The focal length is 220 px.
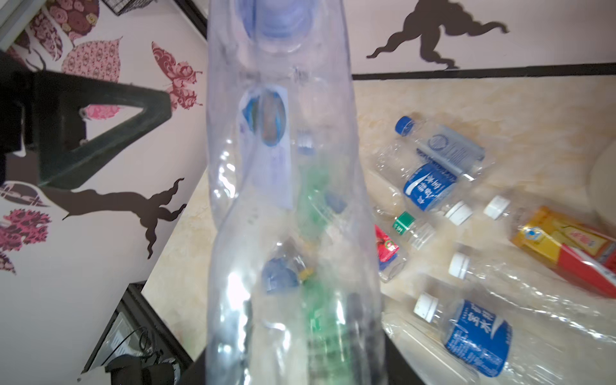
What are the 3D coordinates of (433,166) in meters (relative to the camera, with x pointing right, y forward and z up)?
(0.210, 0.335, 0.024)

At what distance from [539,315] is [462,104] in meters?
0.327

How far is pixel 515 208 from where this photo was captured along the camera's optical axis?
0.283 metres

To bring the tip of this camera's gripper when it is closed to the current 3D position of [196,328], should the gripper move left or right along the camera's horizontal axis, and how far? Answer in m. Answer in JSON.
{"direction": "left", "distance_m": 0.228}

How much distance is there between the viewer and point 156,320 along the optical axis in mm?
540

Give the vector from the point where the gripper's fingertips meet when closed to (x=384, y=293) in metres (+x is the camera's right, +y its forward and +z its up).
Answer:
(0.139, 0.253, -0.117)

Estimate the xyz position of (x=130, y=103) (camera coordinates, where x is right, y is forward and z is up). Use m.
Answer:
(-0.103, 0.131, 0.045)

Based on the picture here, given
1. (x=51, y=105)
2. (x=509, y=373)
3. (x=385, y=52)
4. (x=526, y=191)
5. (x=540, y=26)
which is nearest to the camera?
(x=51, y=105)

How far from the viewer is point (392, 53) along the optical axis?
1.637 ft

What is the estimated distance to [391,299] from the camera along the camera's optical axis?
0.340 meters

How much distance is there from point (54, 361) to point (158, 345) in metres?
0.304

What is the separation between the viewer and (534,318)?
266 mm

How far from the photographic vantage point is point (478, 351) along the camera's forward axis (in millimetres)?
235

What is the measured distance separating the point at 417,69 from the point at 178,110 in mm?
659

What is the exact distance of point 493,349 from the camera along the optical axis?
230 mm

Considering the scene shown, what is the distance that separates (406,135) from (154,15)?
2.224 feet

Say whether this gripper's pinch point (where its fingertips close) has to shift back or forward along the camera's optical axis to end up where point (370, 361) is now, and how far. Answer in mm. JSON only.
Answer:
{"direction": "back", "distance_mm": 27}

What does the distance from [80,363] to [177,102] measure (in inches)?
28.93

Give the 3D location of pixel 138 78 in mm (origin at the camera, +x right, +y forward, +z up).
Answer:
(-417, 559, 253)

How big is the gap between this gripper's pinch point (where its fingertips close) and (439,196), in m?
0.303

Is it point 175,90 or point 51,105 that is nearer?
point 51,105

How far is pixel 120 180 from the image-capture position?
0.578 meters

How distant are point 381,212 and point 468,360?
0.208m

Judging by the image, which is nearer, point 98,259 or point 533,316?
point 533,316

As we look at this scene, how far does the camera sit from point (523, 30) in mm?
369

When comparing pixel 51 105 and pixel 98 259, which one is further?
pixel 98 259

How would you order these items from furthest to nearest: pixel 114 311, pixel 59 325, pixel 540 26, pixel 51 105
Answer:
pixel 114 311 > pixel 59 325 > pixel 540 26 > pixel 51 105
